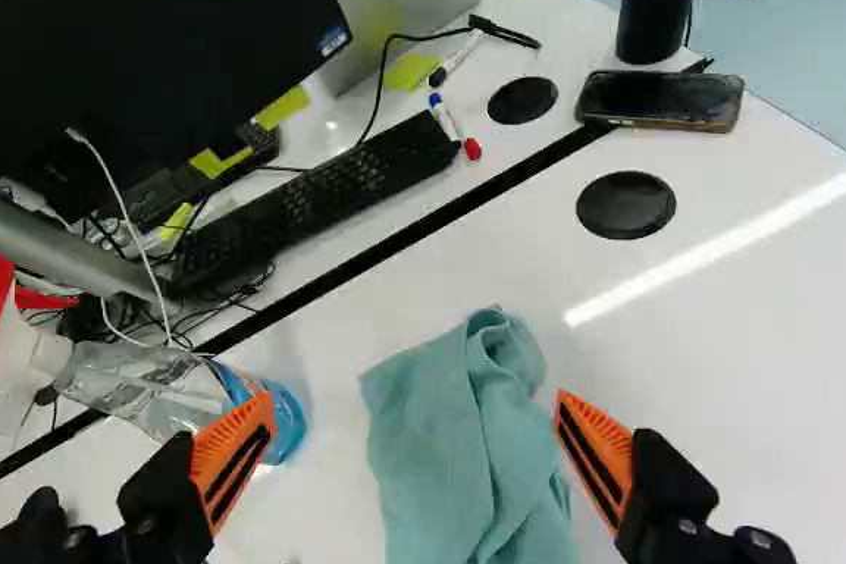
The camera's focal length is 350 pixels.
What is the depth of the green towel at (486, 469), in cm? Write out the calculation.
True size ≈ 14.2 cm
Opposite edges: (379, 484), (558, 460)
Size in pixels = √((558 − 379)² + (484 − 460)²) = 181 px
Depth = focal length × true size / size in pixels = 350 × 14.2 / 181 = 27.5 cm
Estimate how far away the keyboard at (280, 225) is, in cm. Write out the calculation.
True size ≈ 43.2 cm
Opposite edges: (171, 285), (447, 136)
Size in pixels = √((447 − 171)² + (285 − 136)²) = 314 px
Depth = focal length × true size / size in pixels = 350 × 43.2 / 314 = 48.2 cm
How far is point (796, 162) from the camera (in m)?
0.324
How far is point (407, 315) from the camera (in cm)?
39.7
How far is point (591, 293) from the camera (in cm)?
33.8
